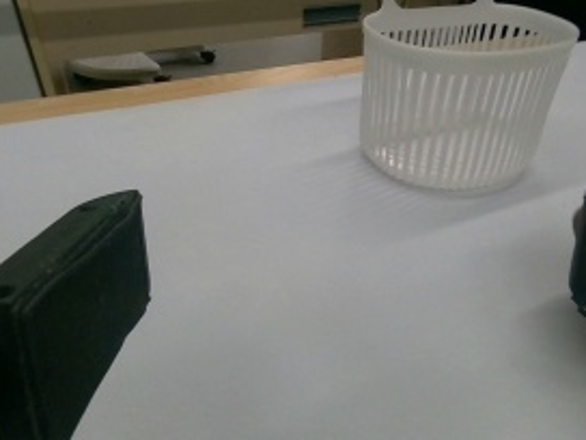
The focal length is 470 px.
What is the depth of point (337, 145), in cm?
35.0
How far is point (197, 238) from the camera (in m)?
0.260
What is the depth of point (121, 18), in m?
1.318
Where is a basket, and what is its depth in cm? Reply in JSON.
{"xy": [464, 63], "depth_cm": 24.6}
